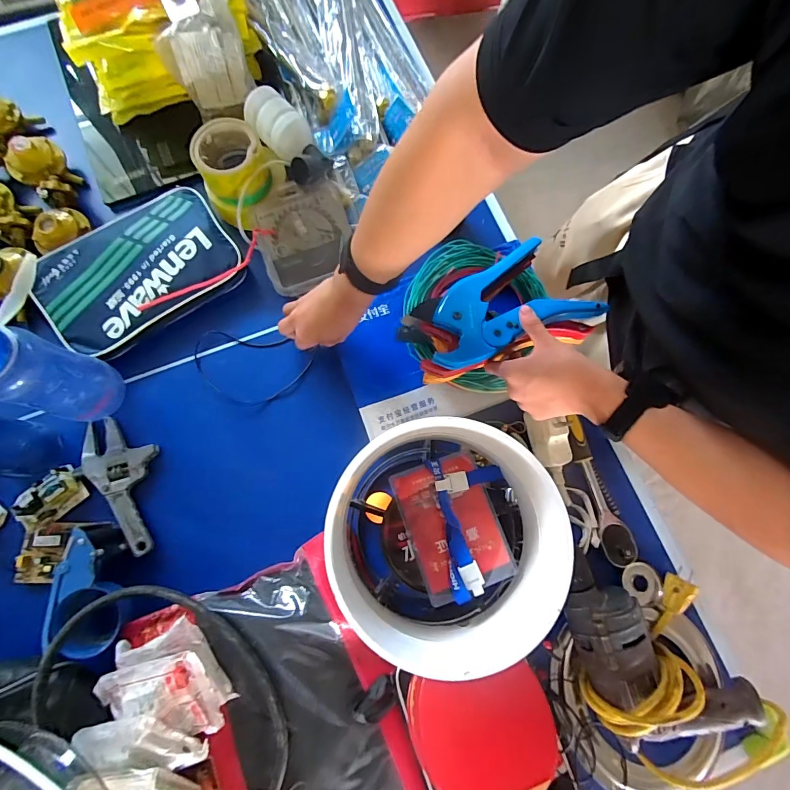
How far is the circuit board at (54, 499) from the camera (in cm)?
53.9
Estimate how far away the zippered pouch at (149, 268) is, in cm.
59.6
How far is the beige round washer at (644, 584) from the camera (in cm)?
52.6
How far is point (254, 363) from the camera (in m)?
0.578
